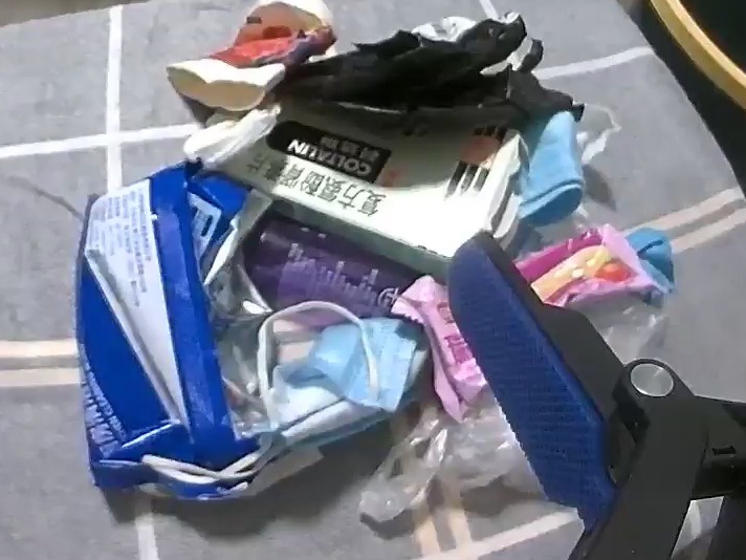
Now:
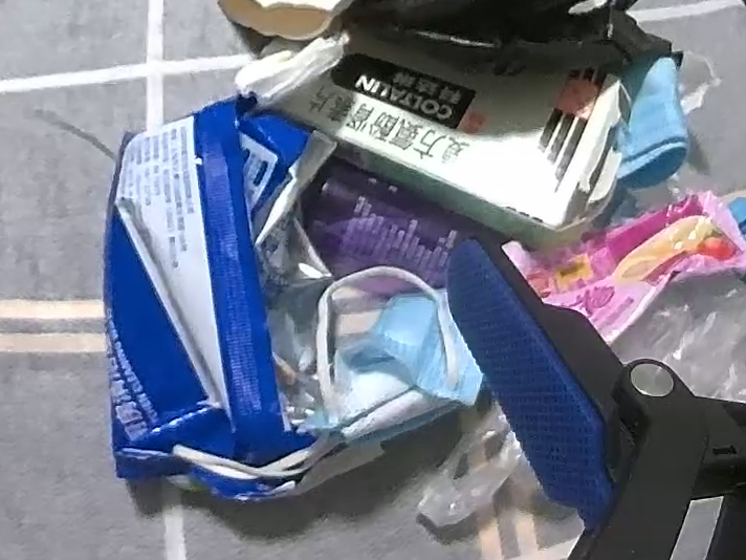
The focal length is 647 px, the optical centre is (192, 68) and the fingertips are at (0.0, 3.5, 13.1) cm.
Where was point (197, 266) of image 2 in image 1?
[156, 305]
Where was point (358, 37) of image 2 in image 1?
[289, 107]
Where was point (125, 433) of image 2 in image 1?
[99, 451]
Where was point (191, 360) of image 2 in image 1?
[154, 384]
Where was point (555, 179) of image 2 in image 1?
[464, 221]
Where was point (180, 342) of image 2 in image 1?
[144, 370]
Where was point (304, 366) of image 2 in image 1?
[251, 389]
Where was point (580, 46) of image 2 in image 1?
[481, 108]
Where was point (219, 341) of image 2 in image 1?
[177, 367]
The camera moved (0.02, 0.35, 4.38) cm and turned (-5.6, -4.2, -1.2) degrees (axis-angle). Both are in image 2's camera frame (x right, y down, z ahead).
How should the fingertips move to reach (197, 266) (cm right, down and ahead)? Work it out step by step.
Match in image 1: (156, 305)
Lens distortion: too large to triangulate
Estimated depth ≈ 20.9 cm
Right of the camera ≈ 0.2 cm
Down from the camera ≈ 6.6 cm
From the fingertips = (right, down, depth) - fingertips = (0.2, 6.6, 20.9) - (0.0, 3.5, 13.1) = (0.2, 3.1, 7.8) cm
Between the fingers? no
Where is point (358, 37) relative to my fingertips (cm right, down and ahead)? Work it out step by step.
Match in image 1: (289, 107)
Lens distortion: too large to triangulate
Estimated depth ≈ 27.0 cm
Right of the camera ≈ 7.1 cm
Down from the camera ≈ -1.3 cm
From the fingertips = (right, down, depth) - fingertips = (7.1, -1.3, 27.0) - (0.0, 3.5, 13.1) = (7.1, -4.8, 13.9) cm
Between the fingers? no
